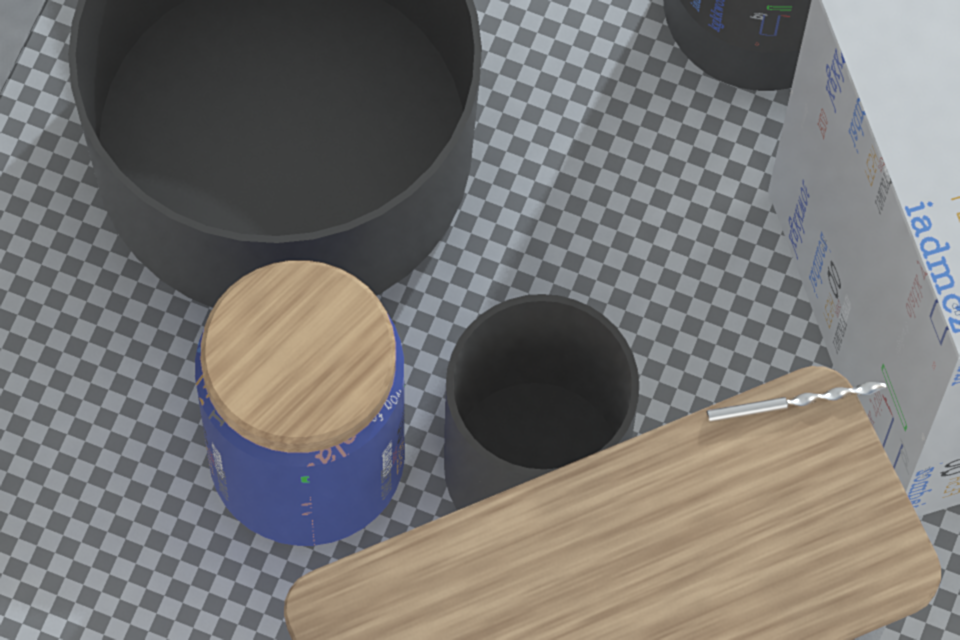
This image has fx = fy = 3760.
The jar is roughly 0.08 m across.
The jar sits 1.45 m from the camera.
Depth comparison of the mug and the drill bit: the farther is the mug.
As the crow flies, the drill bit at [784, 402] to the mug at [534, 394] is 0.28 m.
